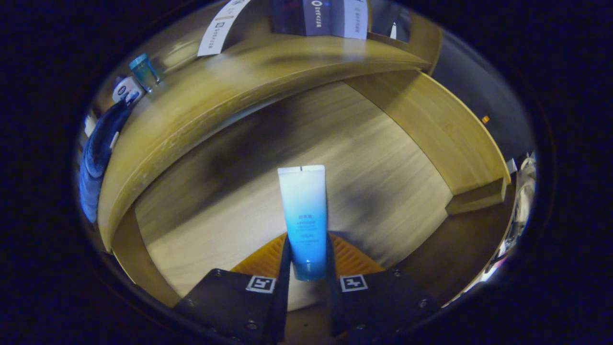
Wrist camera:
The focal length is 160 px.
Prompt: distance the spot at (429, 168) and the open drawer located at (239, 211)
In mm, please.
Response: 243 mm

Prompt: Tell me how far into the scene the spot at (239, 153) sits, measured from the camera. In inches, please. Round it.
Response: 7 in

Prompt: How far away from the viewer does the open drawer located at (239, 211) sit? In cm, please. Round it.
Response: 16 cm

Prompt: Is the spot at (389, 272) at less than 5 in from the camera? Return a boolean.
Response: true

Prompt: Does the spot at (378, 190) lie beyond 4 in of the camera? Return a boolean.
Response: true

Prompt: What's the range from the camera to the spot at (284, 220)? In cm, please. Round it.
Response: 16 cm

